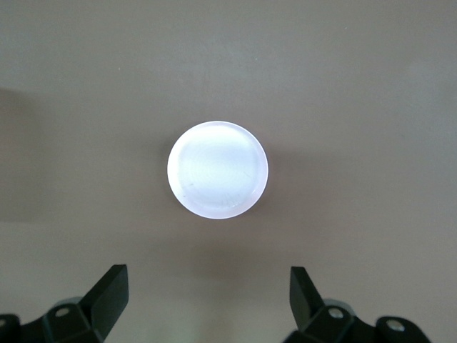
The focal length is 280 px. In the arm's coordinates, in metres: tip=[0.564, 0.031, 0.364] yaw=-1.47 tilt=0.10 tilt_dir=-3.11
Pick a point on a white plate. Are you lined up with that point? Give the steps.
White plate: pixel (218, 164)
Going straight down, the gripper lands at: (223, 163)
Error right in the image ≈ -0.010 m
Error up in the image ≈ -0.003 m
Image right, in the arm's axes = (cos(yaw), sin(yaw)) = (cos(-1.47), sin(-1.47)) = (0.101, -0.995)
Image up, in the arm's axes = (-sin(yaw), cos(yaw)) = (0.995, 0.101)
Move = error right × image right + error up × image up = -0.010 × (0.101, -0.995) + (-0.003) × (0.995, 0.101) = (-0.004, 0.010) m
Target = tip + move = (0.564, 0.031) + (-0.004, 0.010) = (0.560, 0.041) m
Length of the move = √((-0.004)² + 0.010²) = 0.011 m
Lined up (within 0.02 m)? 0.011 < 0.02, so yes
